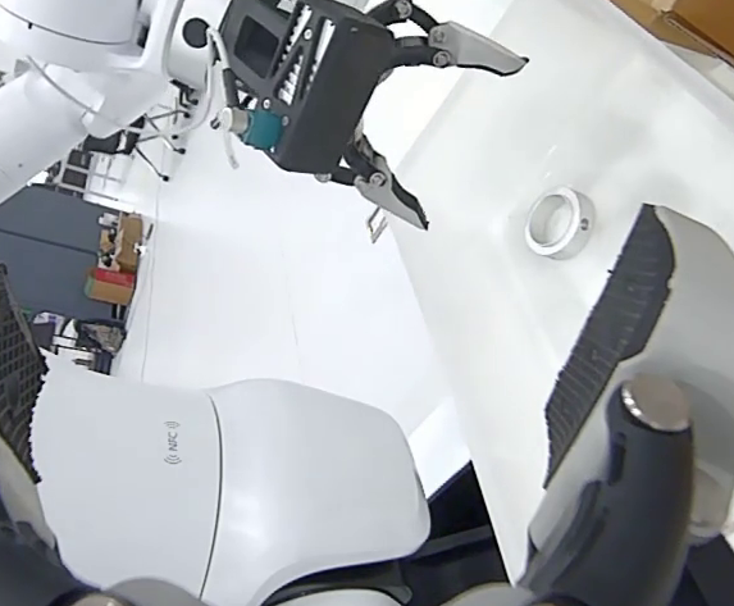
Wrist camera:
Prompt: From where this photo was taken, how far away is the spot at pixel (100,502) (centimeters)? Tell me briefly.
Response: The spot at pixel (100,502) has a depth from the camera of 43.3 centimeters.

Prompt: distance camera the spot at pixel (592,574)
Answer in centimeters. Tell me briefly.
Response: From where the picture was taken, the spot at pixel (592,574) is about 6.7 centimeters away.

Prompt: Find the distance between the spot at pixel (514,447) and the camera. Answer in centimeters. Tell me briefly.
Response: The spot at pixel (514,447) is at a depth of 35.6 centimeters.

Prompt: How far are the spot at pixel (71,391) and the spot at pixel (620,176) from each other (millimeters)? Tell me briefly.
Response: Between the spot at pixel (71,391) and the spot at pixel (620,176), the distance is 434 millimeters.

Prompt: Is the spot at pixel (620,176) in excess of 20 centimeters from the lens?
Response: yep

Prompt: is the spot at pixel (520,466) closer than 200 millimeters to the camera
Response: nope

